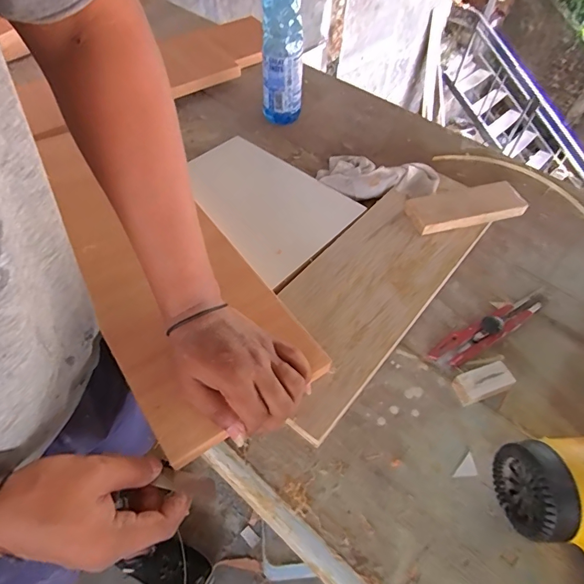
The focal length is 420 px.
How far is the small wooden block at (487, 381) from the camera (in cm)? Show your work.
Edge pixels: (454, 393), (510, 371)
Actual span across the line of sight ≈ 6.0 cm
Apparent span = √((510 − 454)² + (393 − 371)²) = 60 px
Depth = focal length × actual span / apparent span = 420 × 6.0 / 60 = 42.0 cm
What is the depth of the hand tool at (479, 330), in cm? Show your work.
Edge pixels: (431, 361), (544, 297)
Actual span across the line of sight ≈ 14.3 cm
Apparent span = √((544 − 431)² + (361 − 297)²) = 130 px
Depth = focal length × actual span / apparent span = 420 × 14.3 / 130 = 46.2 cm
